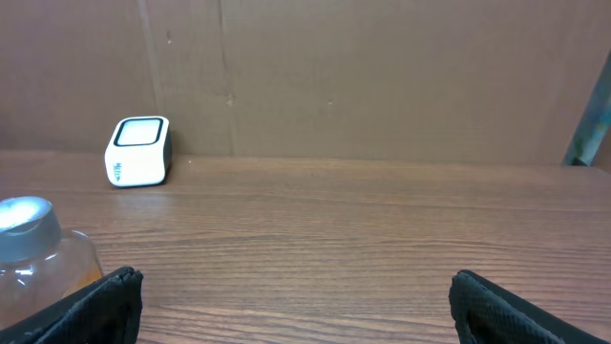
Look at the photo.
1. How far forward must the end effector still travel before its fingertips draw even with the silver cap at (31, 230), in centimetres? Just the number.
6.4
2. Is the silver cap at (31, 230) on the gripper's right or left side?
left
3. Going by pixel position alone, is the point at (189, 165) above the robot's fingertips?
yes
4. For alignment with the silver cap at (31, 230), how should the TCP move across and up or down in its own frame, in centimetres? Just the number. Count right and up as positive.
[-14.7, -2.7]
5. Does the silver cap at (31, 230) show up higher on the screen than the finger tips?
yes
